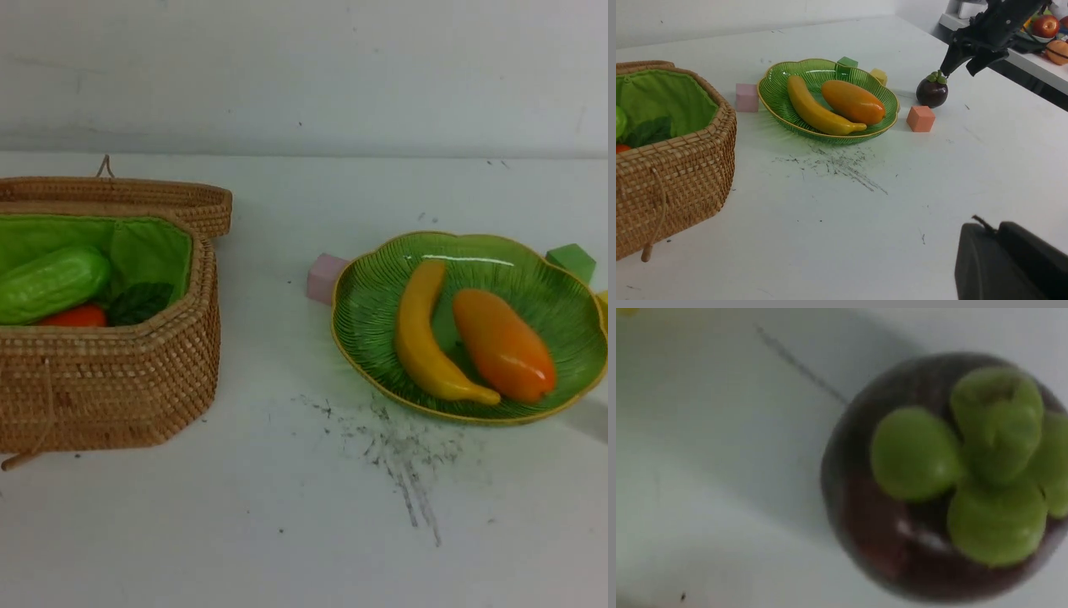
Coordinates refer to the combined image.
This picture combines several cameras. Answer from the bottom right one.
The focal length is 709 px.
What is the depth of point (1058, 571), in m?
0.215
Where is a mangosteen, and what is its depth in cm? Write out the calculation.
Location: (942, 484)
Edges: (875, 579), (1029, 374)
Span in pixels = √((1029 − 875)² + (579 − 374)²) = 256 px
Real span ≈ 6.1 cm
Distance from the camera = focal length × real span ÷ span in pixels = 709 × 6.1 ÷ 256 = 16.9 cm
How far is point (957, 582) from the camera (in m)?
0.171
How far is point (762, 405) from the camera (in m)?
0.223
